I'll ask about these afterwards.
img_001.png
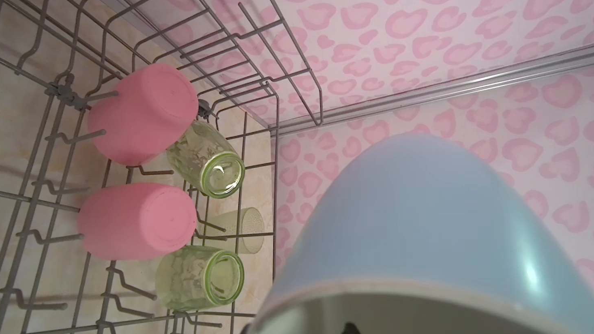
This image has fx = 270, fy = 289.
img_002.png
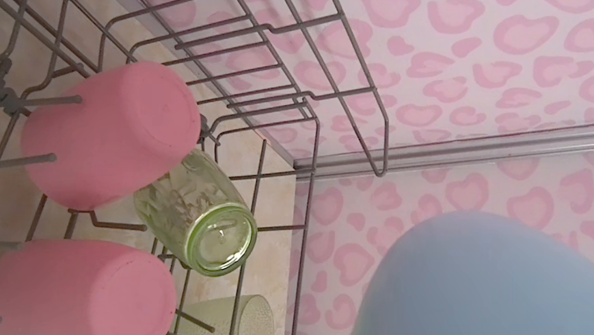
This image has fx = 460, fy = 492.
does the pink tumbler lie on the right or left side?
Left.
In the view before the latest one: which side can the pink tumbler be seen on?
Left.
